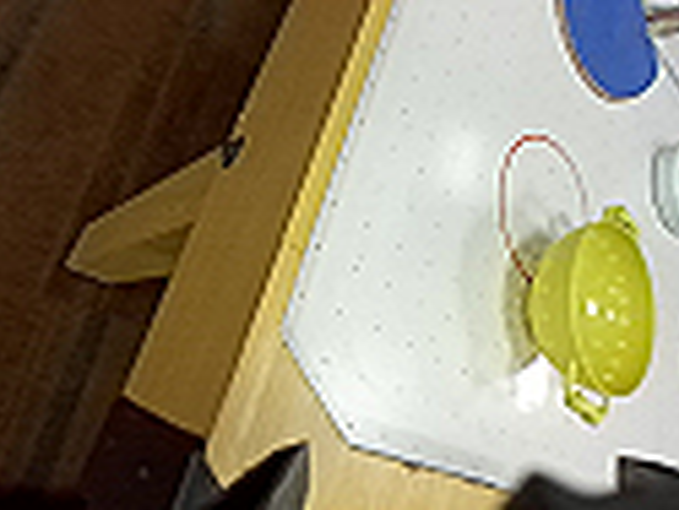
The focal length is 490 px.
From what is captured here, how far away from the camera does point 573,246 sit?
31.0 cm

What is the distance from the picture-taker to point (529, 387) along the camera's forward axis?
1.155 feet

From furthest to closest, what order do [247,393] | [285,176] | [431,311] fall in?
[431,311], [285,176], [247,393]

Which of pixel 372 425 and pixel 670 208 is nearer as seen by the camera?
pixel 372 425

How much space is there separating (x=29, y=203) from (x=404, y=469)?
846mm

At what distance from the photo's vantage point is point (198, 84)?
105.4cm

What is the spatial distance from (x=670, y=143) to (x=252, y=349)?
1.872 ft

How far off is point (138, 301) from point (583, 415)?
833mm

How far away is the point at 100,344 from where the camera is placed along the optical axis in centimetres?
90.7

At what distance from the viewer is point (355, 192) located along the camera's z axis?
0.276 meters

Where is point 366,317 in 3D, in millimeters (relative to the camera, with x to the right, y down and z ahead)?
(15, 35, 272)

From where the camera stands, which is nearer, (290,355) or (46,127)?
(290,355)

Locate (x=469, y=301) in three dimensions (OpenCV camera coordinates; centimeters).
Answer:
(8.7, 3.1, 32.3)

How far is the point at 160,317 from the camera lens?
0.325 meters

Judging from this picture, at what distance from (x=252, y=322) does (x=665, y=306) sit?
1.586 feet

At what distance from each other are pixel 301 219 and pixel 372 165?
0.239 ft

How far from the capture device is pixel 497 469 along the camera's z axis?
0.322 metres

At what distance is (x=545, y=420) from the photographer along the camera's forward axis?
36.0 centimetres

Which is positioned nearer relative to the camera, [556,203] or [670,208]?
[556,203]

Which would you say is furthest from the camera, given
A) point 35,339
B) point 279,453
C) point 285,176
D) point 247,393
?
point 35,339

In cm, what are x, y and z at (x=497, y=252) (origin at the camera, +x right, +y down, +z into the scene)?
(11.3, -0.2, 34.6)

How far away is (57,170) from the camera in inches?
35.22

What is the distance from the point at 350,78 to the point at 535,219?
200 mm
